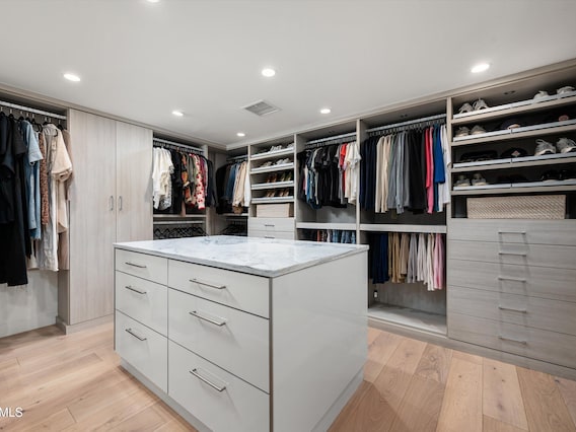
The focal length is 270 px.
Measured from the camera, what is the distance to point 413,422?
1.50 m

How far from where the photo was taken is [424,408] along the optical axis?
5.30 feet

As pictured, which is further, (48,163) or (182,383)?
(48,163)

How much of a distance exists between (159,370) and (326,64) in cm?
234

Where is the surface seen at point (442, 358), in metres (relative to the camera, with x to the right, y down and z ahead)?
(1.24, 1.15, 2.22)

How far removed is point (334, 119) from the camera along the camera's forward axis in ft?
10.5

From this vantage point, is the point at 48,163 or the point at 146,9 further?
the point at 48,163

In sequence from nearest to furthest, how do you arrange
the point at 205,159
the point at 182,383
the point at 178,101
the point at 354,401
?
the point at 182,383
the point at 354,401
the point at 178,101
the point at 205,159

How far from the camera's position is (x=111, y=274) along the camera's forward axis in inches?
111

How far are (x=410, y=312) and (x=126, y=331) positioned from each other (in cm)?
272

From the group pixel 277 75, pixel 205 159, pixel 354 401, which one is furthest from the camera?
pixel 205 159

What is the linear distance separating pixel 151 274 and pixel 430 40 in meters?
2.29

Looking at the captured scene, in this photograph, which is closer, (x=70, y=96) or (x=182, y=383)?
(x=182, y=383)

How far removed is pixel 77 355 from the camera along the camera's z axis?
6.87 ft

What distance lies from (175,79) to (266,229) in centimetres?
216

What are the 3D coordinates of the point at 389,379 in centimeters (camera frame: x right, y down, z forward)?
(70, 113, 188)

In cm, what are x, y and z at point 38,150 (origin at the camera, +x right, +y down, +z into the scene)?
(-223, -58, 227)

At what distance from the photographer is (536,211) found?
211 cm

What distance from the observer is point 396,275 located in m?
2.85

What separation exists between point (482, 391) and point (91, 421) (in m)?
2.35

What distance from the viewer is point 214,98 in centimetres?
257

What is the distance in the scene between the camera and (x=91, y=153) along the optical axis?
2699mm

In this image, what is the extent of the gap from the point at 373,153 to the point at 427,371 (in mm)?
2035
